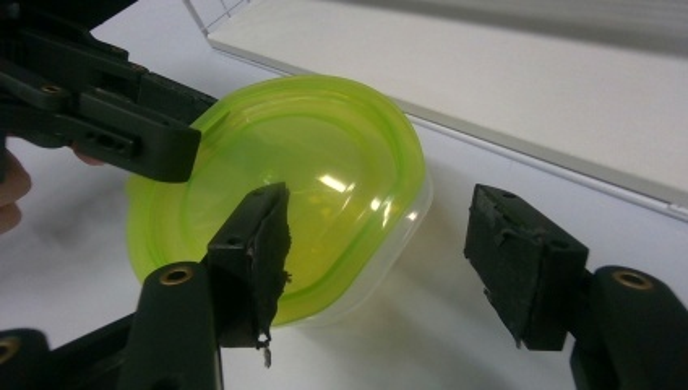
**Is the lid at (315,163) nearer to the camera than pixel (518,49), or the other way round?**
the lid at (315,163)

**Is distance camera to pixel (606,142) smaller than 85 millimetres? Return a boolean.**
false

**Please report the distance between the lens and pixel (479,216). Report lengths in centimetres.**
about 9.9 centimetres

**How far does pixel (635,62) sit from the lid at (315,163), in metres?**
about 0.171 metres

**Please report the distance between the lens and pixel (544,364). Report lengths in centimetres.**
about 12.5 centimetres

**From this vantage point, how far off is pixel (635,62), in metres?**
about 0.173 metres

